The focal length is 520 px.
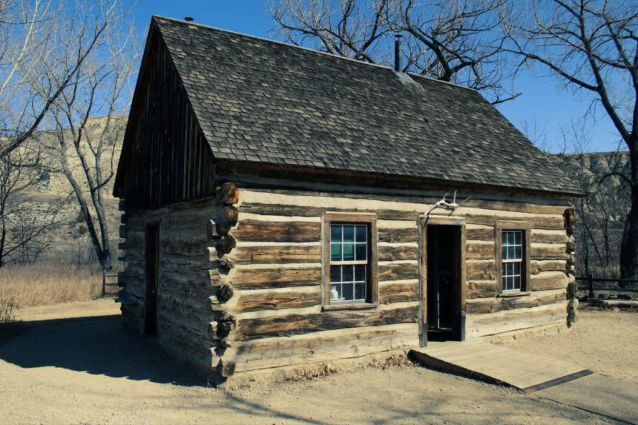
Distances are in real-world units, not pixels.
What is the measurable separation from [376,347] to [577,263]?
21.6 metres

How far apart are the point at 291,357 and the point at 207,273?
6.03ft

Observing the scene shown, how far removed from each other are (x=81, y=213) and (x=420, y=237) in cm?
3530

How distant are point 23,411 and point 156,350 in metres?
3.72

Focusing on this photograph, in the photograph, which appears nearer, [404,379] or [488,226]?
[404,379]

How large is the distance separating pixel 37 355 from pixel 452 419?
25.3ft

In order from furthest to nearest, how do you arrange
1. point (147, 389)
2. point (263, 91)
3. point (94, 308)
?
point (94, 308), point (263, 91), point (147, 389)

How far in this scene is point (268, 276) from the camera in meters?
7.91

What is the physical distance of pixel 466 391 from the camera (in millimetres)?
7578

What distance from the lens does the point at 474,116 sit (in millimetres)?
13414

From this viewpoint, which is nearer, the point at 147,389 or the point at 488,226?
the point at 147,389

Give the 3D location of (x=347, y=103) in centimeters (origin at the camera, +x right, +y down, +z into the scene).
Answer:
(60, -226, 1092)

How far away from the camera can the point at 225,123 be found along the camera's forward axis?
27.3 feet

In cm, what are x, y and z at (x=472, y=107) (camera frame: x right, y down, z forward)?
(408, -279, 1396)

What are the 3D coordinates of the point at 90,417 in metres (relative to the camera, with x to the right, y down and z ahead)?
(-2.72, 2.44, 6.25)

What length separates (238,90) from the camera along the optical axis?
946 cm

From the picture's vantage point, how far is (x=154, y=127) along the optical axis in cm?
1062

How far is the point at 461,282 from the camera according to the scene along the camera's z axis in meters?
10.2

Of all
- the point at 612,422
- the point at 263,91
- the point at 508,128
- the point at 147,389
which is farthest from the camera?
the point at 508,128

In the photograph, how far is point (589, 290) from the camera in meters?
16.9

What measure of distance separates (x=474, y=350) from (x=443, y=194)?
9.60ft

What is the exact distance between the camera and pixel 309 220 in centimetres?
837

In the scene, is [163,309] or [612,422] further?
[163,309]
